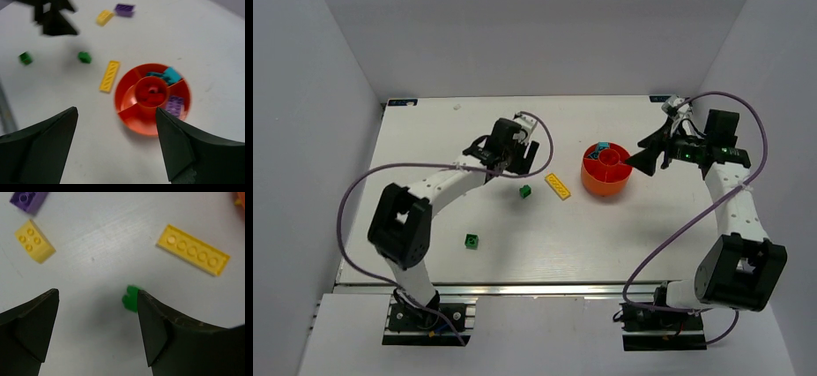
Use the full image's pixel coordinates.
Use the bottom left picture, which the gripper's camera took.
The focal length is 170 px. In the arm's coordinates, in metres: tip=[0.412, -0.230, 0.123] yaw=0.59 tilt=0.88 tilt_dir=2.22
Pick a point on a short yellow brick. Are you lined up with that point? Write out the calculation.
Short yellow brick: pixel (34, 246)
Going straight down, the gripper lands at: (105, 284)
Error right in the picture ≈ -0.102 m
Error up in the picture ≈ 0.054 m
Picture right, in the arm's axes = (cos(yaw), sin(yaw)) = (cos(0.59), sin(0.59)) = (0.831, 0.556)
Picture up, in the arm's axes = (-sin(yaw), cos(yaw)) = (-0.556, 0.831)
Move = error right × picture right + error up × picture up = -0.102 × (0.831, 0.556) + 0.054 × (-0.556, 0.831) = (-0.115, -0.012) m
Target = tip + move = (0.412, -0.230) + (-0.115, -0.012) = (0.297, -0.242) m
Length of the move = √((-0.115)² + (-0.012)²) = 0.116 m
Lined up (within 0.02 m)? 0.116 ≥ 0.02, so no
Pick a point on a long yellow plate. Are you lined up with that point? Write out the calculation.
Long yellow plate: pixel (193, 255)
Going straight down, the gripper lands at: (105, 284)
Error right in the picture ≈ 0.121 m
Error up in the picture ≈ 0.041 m
Picture right, in the arm's axes = (cos(yaw), sin(yaw)) = (cos(0.59), sin(0.59)) = (0.831, 0.556)
Picture up, in the arm's axes = (-sin(yaw), cos(yaw)) = (-0.556, 0.831)
Move = error right × picture right + error up × picture up = 0.121 × (0.831, 0.556) + 0.041 × (-0.556, 0.831) = (0.078, 0.101) m
Target = tip + move = (0.412, -0.230) + (0.078, 0.101) = (0.490, -0.129) m
Length of the move = √(0.078² + 0.101²) = 0.128 m
Lined up (within 0.02 m)? 0.128 ≥ 0.02, so no
